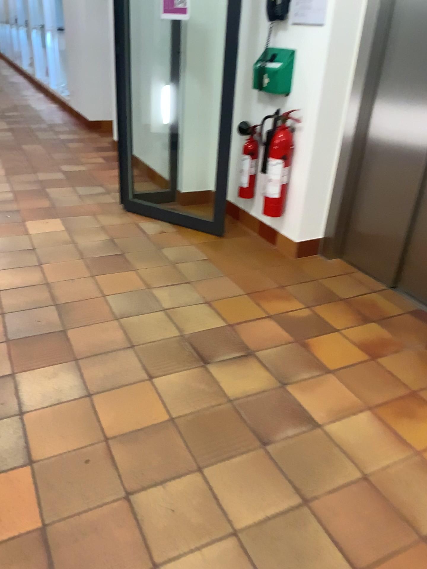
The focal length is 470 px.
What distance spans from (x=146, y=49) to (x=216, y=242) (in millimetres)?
1986

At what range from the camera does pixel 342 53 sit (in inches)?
102

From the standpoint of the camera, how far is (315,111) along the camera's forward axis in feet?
9.14

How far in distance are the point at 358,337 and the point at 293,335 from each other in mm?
322

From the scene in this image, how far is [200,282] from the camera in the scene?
2771mm

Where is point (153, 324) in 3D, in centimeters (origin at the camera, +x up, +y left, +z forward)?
(-23, 29, 234)

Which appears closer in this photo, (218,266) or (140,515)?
(140,515)

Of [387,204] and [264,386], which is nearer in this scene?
[264,386]

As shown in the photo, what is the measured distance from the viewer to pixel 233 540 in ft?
4.50

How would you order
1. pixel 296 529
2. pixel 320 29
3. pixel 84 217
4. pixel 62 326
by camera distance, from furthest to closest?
pixel 84 217
pixel 320 29
pixel 62 326
pixel 296 529

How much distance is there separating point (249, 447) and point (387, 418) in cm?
58

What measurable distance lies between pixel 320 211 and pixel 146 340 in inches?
58.4

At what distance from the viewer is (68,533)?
1364 millimetres

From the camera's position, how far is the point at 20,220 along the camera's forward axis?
136 inches

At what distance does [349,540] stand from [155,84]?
12.8 feet

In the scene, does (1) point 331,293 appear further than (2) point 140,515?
Yes

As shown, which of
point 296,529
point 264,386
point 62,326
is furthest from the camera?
point 62,326

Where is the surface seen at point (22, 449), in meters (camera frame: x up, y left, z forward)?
(-0.59, 0.65, 1.62)

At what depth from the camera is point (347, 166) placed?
293 centimetres

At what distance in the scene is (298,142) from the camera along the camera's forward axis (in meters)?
2.95

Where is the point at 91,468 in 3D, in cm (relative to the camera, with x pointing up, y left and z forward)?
(-63, 40, 157)

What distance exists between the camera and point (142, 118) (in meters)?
4.58

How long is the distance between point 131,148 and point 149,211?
132 centimetres
